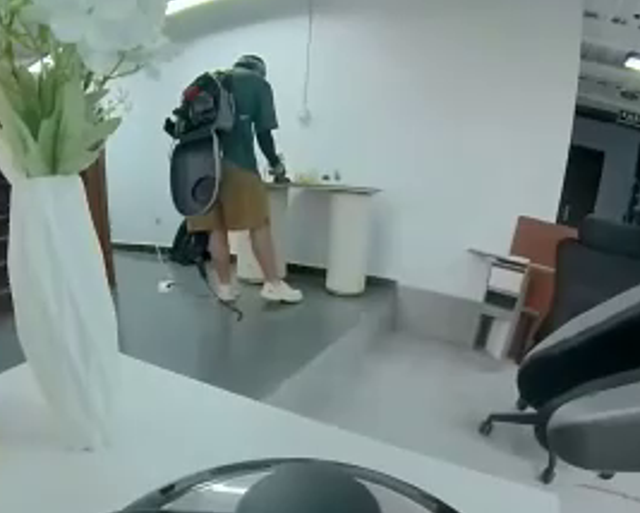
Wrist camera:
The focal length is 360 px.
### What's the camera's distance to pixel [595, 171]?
15.2 ft

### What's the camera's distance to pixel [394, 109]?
9.1 ft

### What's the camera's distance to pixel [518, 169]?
8.1 ft

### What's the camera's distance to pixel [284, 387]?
4.3 ft

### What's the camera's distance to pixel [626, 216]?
14.7 ft

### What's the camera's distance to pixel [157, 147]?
12.3 ft

